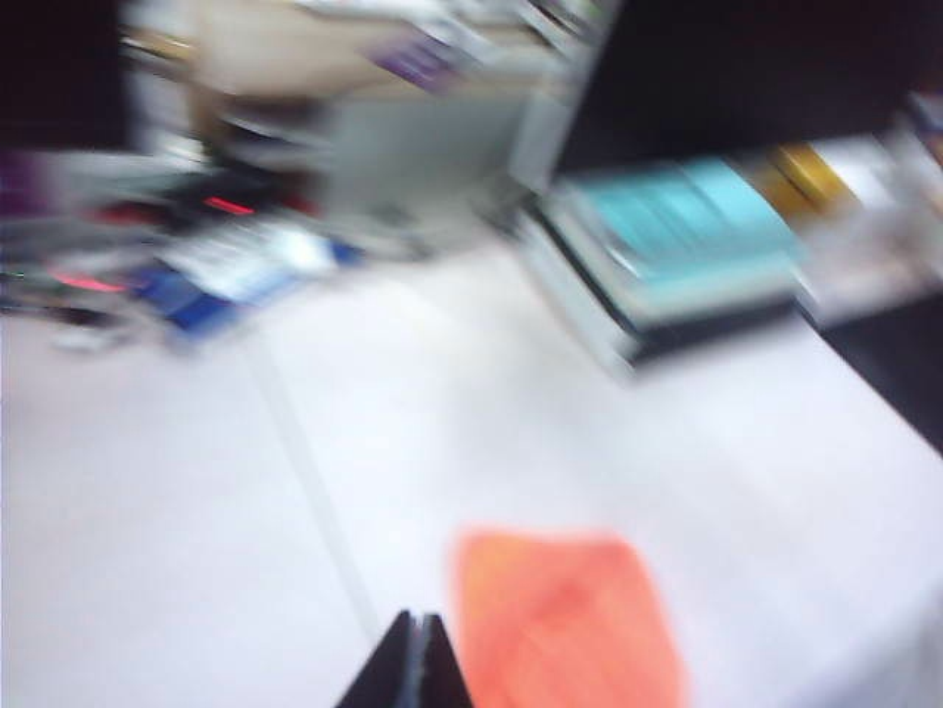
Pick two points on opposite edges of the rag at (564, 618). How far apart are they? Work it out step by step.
True size ≈ 17.0 cm
Edge pixels: (457, 618), (668, 618)
Size in the image = 668 − 457 = 211 px
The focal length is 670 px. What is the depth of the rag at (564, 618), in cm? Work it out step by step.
Distance = focal length × true size ÷ size in the image = 670 × 17.0 ÷ 211 = 54.0 cm
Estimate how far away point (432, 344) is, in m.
0.660
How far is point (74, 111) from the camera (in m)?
0.321
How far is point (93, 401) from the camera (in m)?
0.530
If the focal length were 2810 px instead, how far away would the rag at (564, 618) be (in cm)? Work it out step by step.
Distance = focal length × true size ÷ size in the image = 2810 × 17.0 ÷ 211 = 226.4 cm
